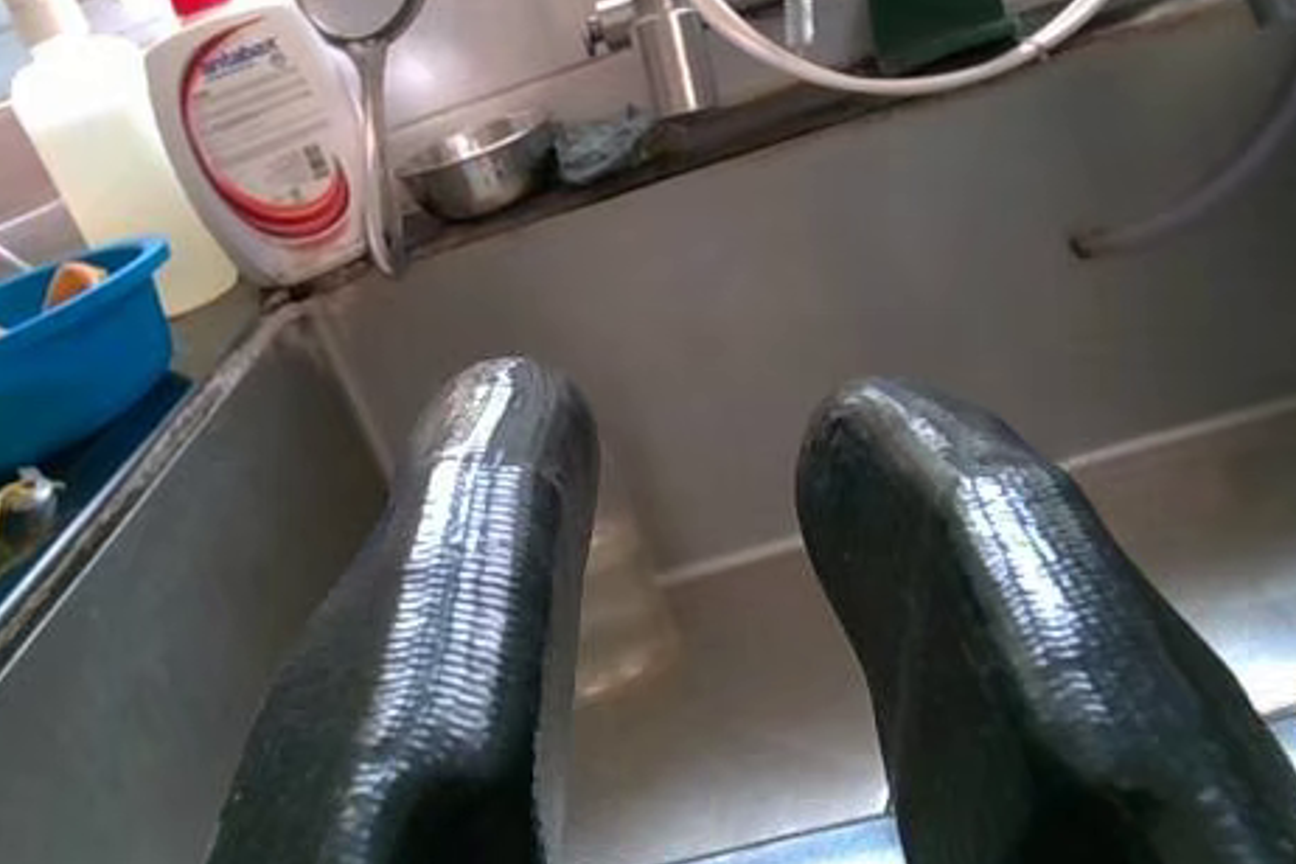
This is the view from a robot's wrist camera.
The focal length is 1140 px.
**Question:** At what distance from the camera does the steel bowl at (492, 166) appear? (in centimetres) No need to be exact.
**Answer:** 54 centimetres

